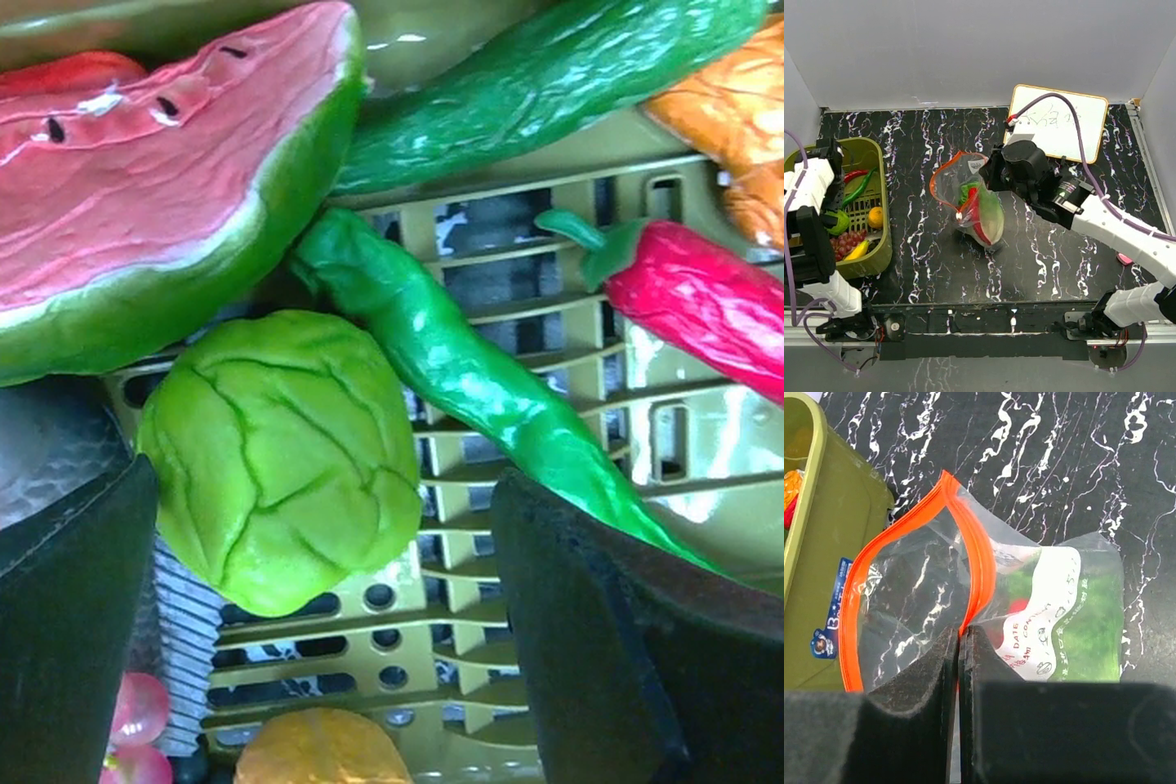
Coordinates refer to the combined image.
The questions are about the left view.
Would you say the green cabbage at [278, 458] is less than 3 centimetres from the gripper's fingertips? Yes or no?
yes
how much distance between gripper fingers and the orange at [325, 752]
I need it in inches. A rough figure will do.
around 4 inches
